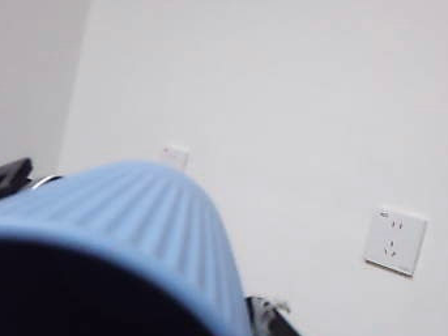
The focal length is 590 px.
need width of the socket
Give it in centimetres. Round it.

Edge to edge, the socket spans 8 centimeters.

